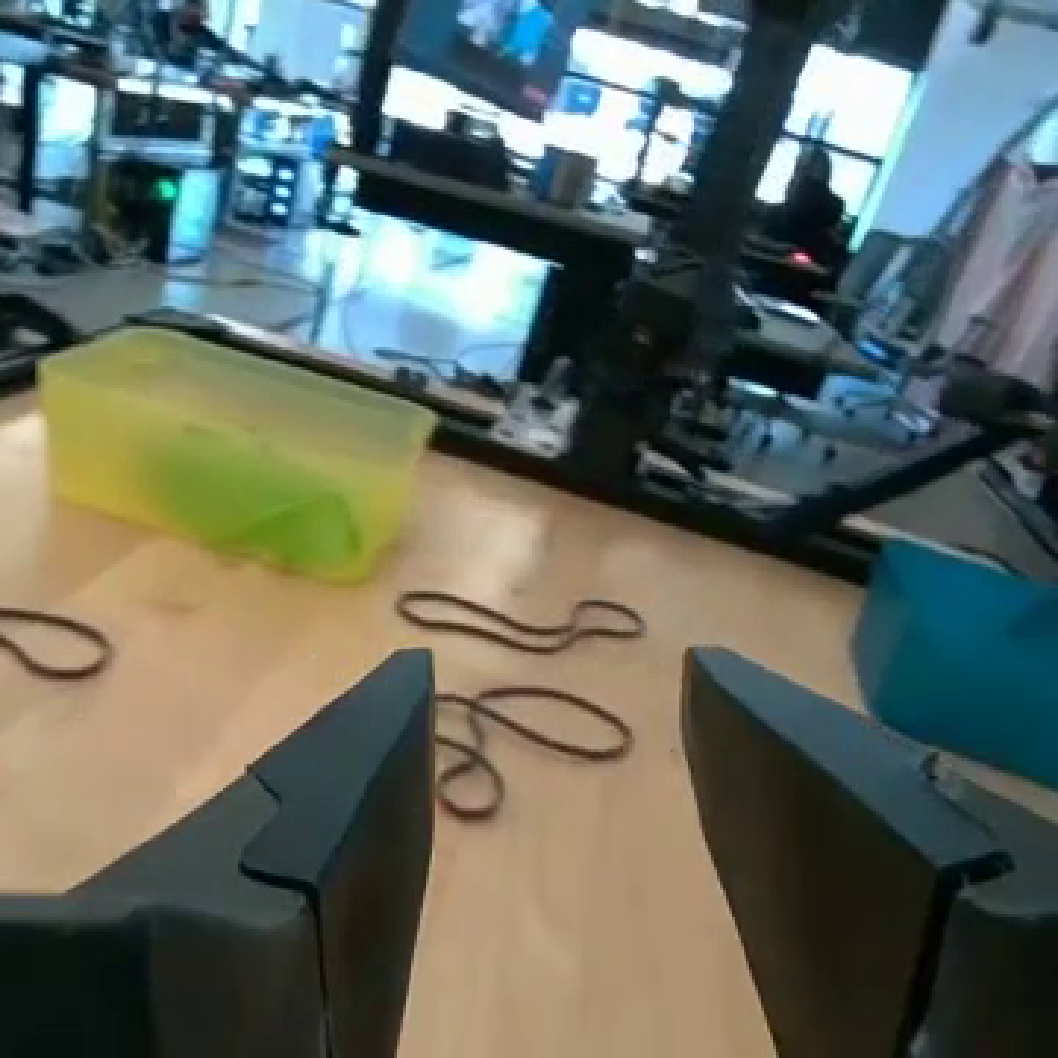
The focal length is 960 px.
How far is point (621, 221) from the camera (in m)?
1.275
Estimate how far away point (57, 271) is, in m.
3.874
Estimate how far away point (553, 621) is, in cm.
49.9
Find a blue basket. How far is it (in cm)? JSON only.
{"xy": [1035, 680], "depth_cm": 45.0}
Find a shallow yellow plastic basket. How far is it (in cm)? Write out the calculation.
Location: (218, 445)
Endpoints: (38, 393), (410, 504)
Apparent span = √((410 − 38)² + (504 − 393)²) = 388 px
Real span ≈ 18.6 cm
Depth = focal length × real span ÷ apparent span = 960 × 18.6 ÷ 388 = 46.0 cm
